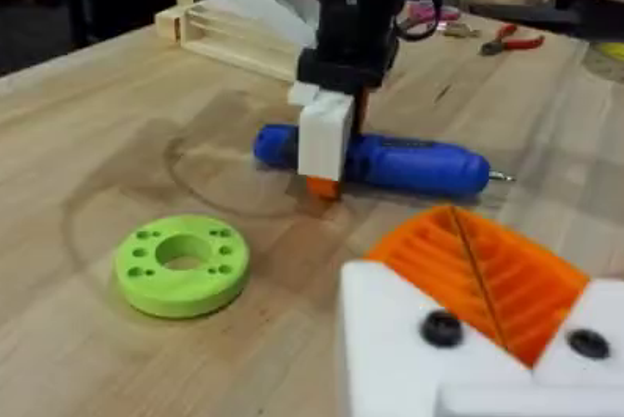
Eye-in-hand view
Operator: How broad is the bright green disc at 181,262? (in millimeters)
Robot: 84
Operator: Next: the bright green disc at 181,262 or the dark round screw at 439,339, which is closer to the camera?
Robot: dark round screw
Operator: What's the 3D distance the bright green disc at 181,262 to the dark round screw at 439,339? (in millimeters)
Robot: 319
